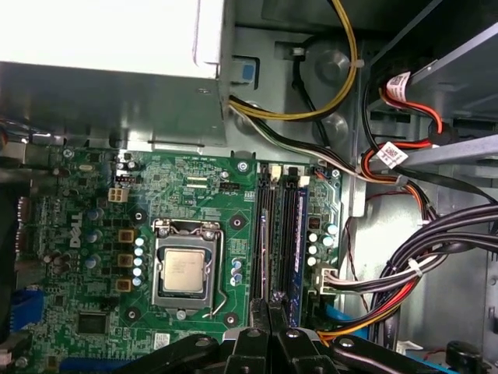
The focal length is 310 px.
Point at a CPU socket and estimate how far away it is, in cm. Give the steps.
Position in the image: (187, 245)
Edge pixels: (183, 309), (189, 220)
Apparent span = sqrt((189 - 183)^2 + (309 - 220)^2) = 89 px
Actual span ≈ 6.7 cm
Depth = focal length * actual span / apparent span = 310 * 6.7 / 89 = 23.3 cm
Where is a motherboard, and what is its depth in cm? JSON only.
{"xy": [158, 245], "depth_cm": 23.0}
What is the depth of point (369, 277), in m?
0.258
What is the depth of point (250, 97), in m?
0.251
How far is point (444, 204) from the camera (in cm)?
20.2
